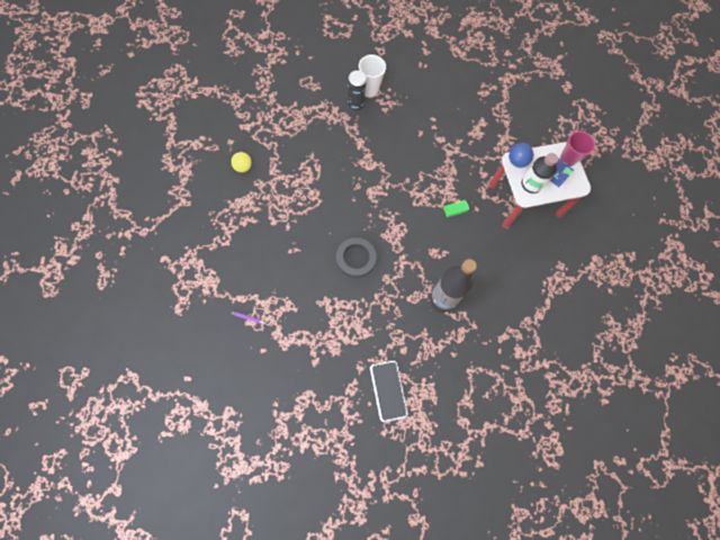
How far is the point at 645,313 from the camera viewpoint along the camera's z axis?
1530mm

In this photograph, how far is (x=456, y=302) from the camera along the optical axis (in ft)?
4.558

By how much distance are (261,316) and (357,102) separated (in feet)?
2.374

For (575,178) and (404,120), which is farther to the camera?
(404,120)

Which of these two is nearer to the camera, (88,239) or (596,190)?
(88,239)

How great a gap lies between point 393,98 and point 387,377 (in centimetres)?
89.4

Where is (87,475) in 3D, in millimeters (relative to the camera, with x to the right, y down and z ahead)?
(-674, 507, 1306)

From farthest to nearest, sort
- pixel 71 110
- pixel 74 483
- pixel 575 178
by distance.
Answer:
1. pixel 71 110
2. pixel 575 178
3. pixel 74 483

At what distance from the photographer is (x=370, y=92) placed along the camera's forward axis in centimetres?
168.3

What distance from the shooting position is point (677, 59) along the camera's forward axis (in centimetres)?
183.4

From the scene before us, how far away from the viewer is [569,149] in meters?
1.409

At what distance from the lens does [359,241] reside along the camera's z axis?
1521 mm

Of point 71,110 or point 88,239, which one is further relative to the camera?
point 71,110

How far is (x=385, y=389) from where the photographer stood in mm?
1408

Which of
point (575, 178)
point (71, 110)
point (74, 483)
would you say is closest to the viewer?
point (74, 483)

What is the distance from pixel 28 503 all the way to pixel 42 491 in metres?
0.038

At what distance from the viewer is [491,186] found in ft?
5.320

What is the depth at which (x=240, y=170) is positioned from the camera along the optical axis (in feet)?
5.129

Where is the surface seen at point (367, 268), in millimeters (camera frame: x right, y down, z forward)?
(21, -5, 1497)

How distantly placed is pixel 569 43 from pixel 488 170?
601 millimetres

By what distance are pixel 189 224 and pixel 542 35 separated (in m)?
1.350

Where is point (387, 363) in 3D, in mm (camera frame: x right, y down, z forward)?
(75, 254, 1430)

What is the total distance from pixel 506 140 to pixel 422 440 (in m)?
0.963
